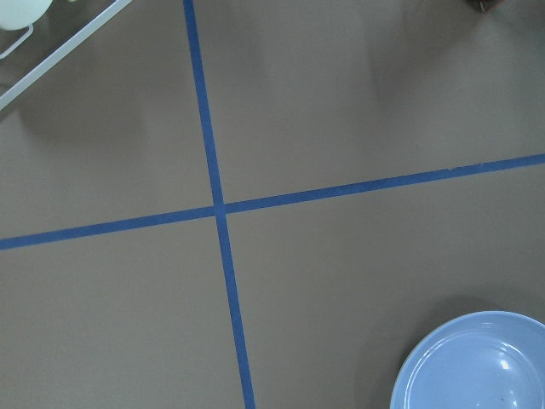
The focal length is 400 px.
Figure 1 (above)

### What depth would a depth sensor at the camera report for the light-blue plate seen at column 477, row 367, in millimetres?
392mm

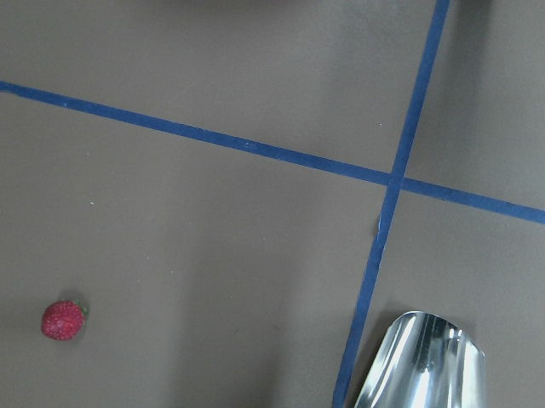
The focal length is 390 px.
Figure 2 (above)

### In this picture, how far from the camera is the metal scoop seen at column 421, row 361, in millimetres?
291mm

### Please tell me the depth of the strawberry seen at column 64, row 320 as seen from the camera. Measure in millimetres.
311mm

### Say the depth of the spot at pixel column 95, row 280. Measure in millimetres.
333mm

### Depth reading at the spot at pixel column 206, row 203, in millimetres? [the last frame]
325mm

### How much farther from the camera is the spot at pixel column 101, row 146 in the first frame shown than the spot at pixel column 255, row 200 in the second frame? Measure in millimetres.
58mm

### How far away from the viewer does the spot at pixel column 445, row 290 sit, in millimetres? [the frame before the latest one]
395mm

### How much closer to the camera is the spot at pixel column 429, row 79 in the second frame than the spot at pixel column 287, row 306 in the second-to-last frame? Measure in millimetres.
78mm

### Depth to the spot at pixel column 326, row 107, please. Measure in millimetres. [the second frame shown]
316mm

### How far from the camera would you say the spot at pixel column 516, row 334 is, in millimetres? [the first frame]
385mm

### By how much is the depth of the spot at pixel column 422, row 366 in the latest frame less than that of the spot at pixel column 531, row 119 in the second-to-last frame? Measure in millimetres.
112mm

